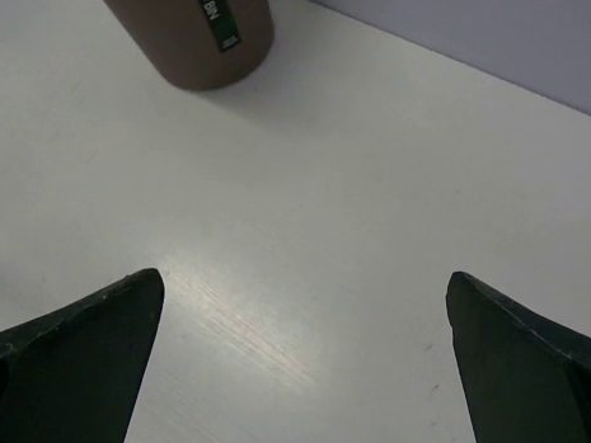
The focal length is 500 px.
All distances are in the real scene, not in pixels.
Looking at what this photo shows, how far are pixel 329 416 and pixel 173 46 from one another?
40.1 centimetres

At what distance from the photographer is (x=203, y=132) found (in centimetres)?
58.2

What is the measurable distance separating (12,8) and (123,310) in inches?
30.78

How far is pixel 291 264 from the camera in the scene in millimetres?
499

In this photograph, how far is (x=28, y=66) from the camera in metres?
0.678

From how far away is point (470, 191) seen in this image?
1.617ft

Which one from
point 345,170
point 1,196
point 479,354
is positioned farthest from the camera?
point 1,196

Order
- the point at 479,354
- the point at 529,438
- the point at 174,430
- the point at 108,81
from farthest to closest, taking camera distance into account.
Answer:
the point at 108,81 → the point at 174,430 → the point at 479,354 → the point at 529,438

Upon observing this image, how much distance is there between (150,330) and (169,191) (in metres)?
0.430

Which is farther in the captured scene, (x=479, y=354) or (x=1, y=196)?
(x=1, y=196)

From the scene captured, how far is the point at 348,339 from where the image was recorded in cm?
46.0

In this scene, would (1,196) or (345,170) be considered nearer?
(345,170)

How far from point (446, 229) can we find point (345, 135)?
0.152 meters

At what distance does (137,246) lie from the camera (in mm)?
541

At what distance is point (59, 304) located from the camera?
1.744 ft

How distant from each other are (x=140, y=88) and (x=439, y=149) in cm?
37.1

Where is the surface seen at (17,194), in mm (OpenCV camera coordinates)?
(-326, -31, 598)

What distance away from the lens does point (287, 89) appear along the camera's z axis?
58.4 centimetres

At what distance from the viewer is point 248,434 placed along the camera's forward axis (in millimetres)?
445

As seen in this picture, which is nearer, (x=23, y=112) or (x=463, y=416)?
(x=463, y=416)

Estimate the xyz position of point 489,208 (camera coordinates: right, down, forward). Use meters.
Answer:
(0.192, -0.013, 0.482)

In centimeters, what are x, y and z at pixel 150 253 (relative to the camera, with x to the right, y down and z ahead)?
(-15.2, 3.3, 53.4)

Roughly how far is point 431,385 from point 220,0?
0.413 m
